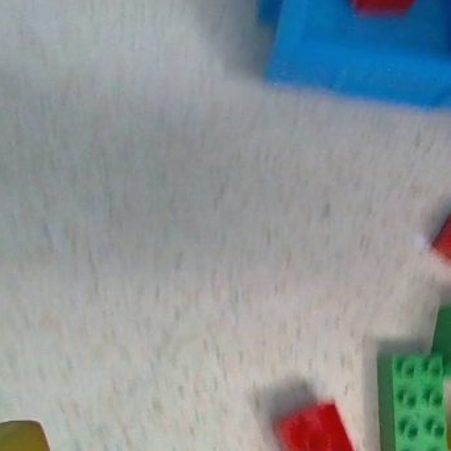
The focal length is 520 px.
Q: If someone who confuses left with right were asked to point at the object on the right here, which would they point at, the green brick at 412,380 or the red lego at 314,439?
A: the red lego
Q: Would a coin placed midway between the red lego at 314,439 and the green brick at 412,380 be on the right of the green brick at 412,380 in the photo?
A: no
